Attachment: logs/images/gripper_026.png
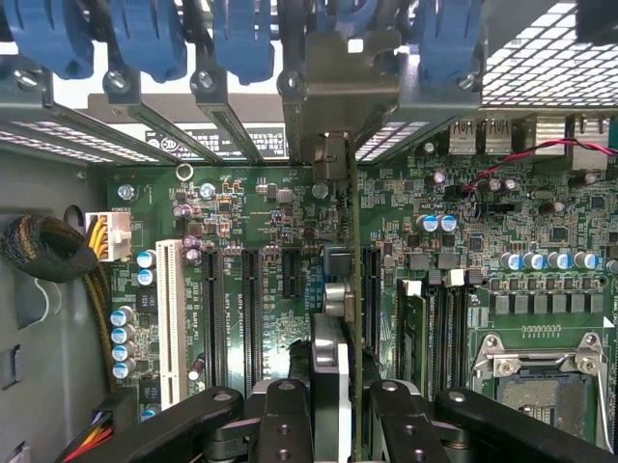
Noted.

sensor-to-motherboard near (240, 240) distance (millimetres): 198
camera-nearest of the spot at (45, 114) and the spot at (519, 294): spot at (45, 114)
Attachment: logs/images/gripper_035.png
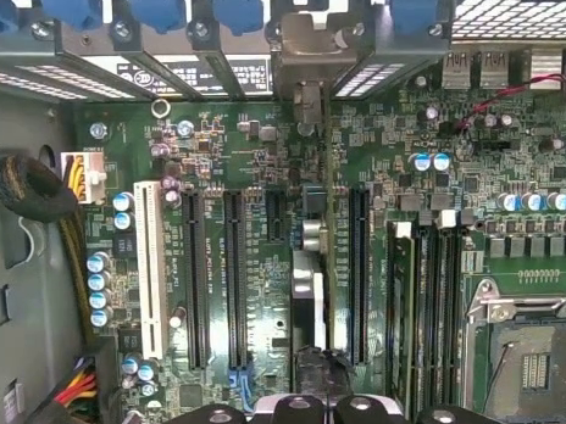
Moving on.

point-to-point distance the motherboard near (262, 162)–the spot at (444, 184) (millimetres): 91
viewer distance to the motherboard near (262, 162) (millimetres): 237
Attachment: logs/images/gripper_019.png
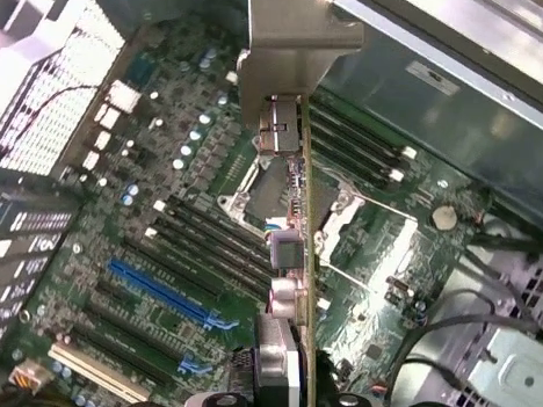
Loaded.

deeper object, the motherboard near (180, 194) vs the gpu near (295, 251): motherboard
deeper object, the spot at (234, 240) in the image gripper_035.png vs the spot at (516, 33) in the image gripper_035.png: spot at (234, 240) in the image gripper_035.png
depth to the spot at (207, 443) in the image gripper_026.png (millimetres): 92
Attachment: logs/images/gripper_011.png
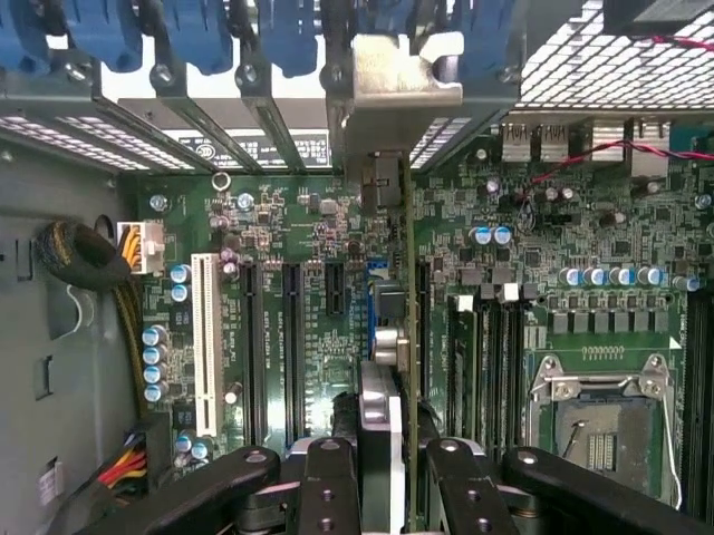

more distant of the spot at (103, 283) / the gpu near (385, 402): spot at (103, 283)
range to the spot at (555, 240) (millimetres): 219
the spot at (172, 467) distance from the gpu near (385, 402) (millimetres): 142
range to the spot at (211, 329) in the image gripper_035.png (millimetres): 244
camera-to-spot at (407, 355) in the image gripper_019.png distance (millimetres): 371
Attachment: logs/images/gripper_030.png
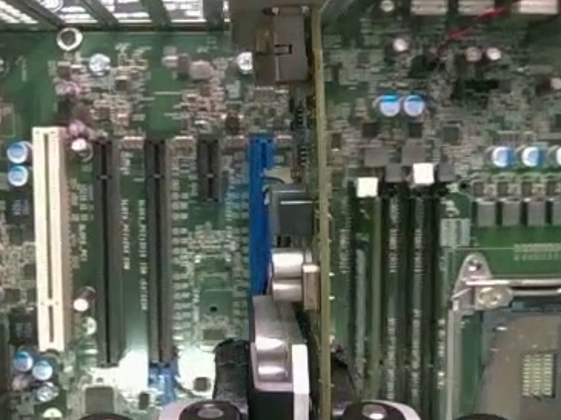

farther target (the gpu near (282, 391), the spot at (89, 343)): spot at (89, 343)
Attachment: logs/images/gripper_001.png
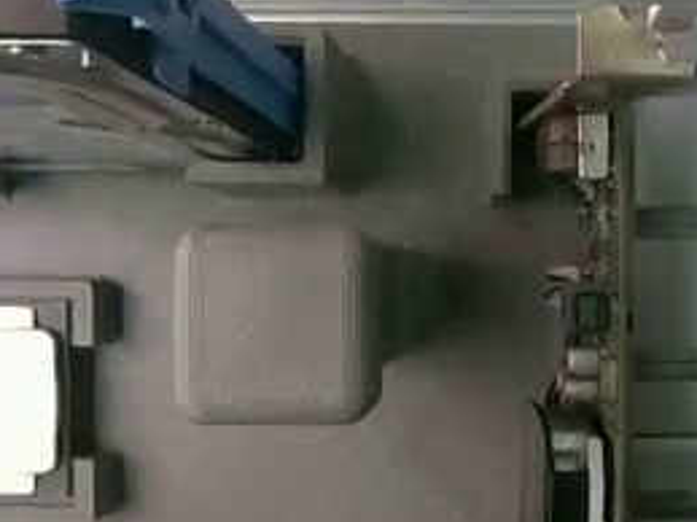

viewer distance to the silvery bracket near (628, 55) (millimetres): 166
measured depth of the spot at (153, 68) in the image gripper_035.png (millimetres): 155
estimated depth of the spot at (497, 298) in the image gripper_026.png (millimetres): 198
